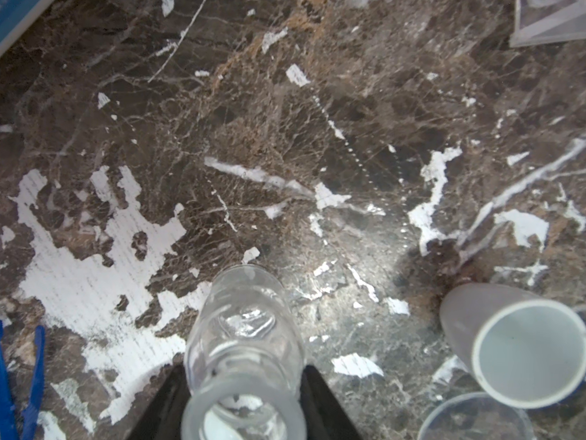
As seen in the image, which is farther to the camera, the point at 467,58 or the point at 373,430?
the point at 373,430

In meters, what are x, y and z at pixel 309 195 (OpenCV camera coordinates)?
(0.007, -0.012, 0.153)

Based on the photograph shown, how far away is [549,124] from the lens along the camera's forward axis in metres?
0.162

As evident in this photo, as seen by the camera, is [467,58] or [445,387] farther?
[445,387]

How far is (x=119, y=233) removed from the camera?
14.4cm

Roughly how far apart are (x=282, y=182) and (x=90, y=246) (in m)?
0.106

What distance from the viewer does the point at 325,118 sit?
0.484 ft

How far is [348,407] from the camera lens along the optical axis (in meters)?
0.178

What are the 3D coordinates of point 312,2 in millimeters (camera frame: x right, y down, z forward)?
(8, -93, 138)

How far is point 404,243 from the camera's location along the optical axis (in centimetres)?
16.4

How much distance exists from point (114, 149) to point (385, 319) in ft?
0.538

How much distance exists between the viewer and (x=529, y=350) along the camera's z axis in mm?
157

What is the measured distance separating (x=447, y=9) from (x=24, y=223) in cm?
23.0

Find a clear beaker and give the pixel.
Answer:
(472, 439)

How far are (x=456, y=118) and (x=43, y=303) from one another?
23.2 centimetres

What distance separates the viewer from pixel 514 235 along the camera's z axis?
170mm

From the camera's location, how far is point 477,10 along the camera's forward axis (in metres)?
0.148

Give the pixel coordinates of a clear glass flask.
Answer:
(242, 338)

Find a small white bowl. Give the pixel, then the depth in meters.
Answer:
[518,351], 0.160 meters
